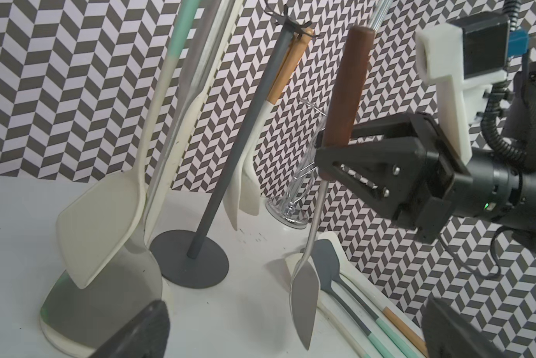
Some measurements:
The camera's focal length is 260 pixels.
How far to the left or right of where the gripper is pointing is the spatula seen at [98, 220], in cm? left by 18.0
how far away is the spatula seen at [98, 220] from the camera in this shot
Answer in cm. 25.4
